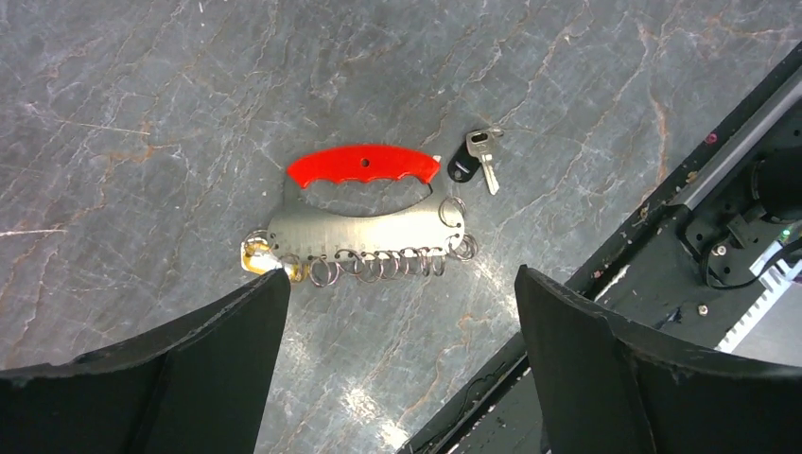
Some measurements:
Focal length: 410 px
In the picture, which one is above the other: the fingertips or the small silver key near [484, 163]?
the small silver key near [484, 163]
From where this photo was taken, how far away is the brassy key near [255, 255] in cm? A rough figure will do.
30
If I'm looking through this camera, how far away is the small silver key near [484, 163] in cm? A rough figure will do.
33
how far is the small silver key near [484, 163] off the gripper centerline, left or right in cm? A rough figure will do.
7 to the right
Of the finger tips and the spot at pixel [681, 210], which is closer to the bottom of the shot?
the finger tips
